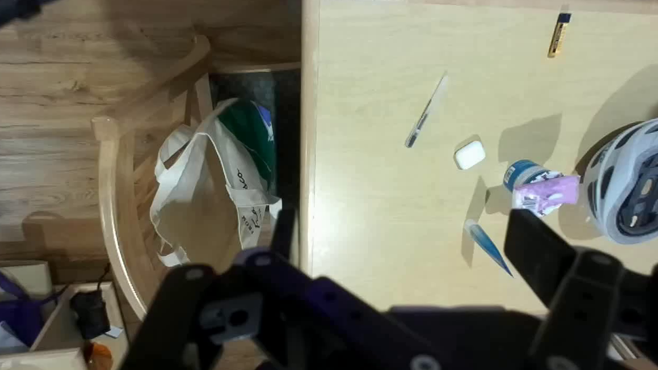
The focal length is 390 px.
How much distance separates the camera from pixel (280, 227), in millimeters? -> Its depth is about 138mm.
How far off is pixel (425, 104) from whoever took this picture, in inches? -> Close to 26.7in.
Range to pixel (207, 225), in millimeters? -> Around 853mm.
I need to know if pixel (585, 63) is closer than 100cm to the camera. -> Yep.
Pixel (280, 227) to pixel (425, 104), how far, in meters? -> roughly 0.593m
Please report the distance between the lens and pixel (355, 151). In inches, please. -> Roughly 27.5in.
